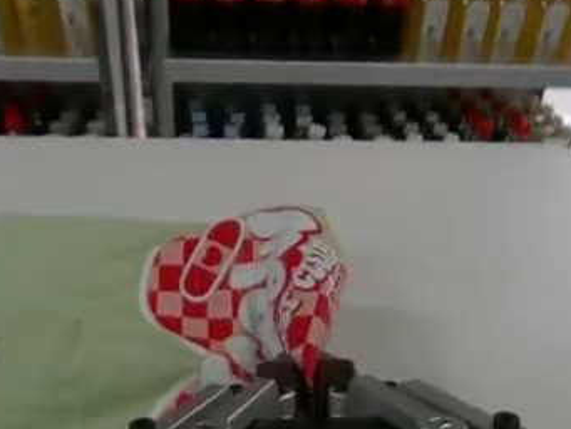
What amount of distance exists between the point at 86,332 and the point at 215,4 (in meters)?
0.806

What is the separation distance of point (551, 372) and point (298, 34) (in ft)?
2.772

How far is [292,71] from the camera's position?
101.1 centimetres

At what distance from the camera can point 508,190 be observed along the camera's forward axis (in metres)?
0.458

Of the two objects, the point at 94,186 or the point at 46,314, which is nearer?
the point at 46,314

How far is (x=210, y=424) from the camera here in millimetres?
164

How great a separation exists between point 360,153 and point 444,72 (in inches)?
23.87

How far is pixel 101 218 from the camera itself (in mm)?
387

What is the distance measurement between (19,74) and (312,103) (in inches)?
23.29

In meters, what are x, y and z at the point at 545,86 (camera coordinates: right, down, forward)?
(0.499, -0.245, 1.072)

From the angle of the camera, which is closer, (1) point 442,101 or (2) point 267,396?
(2) point 267,396

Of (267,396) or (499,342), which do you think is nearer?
(267,396)

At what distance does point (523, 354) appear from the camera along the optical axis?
0.291 metres

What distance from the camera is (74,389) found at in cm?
25.5

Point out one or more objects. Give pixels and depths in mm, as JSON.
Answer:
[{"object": "green fabric", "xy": [0, 371], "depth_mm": 264}]

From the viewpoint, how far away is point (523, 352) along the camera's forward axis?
0.956ft

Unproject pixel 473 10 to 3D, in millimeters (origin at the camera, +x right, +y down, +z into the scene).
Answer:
(334, -361, 1005)

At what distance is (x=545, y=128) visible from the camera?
3.930 ft
